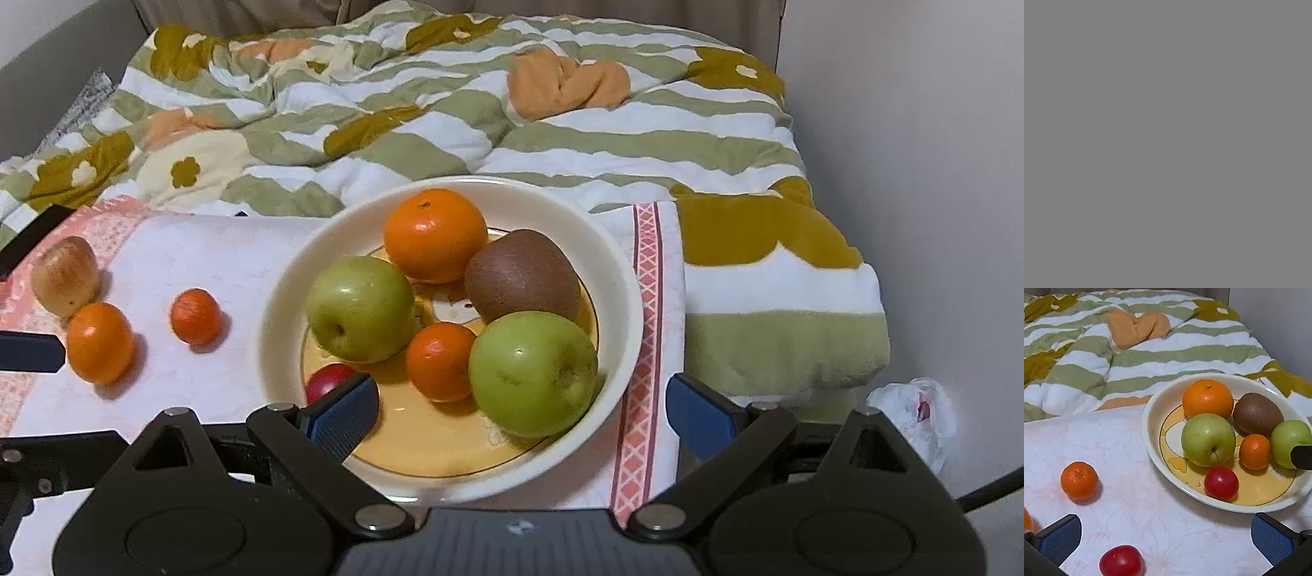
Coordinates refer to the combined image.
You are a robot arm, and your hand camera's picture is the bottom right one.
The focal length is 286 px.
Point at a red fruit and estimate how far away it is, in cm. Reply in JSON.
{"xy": [1121, 563], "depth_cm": 21.1}
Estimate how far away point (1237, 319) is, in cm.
103.9
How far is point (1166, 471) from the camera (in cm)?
25.7
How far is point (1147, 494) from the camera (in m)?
0.28
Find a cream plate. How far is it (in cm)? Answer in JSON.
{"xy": [1154, 430], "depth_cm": 30.8}
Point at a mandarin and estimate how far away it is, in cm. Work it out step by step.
Pixel: (1079, 481)
Edges: (1063, 491), (1097, 474)
Size in the image = sqrt((1097 - 1063)^2 + (491 - 474)^2) = 38 px
True size: about 3.6 cm
Distance from the camera = focal length * true size / size in the image = 286 * 3.6 / 38 = 27.1 cm
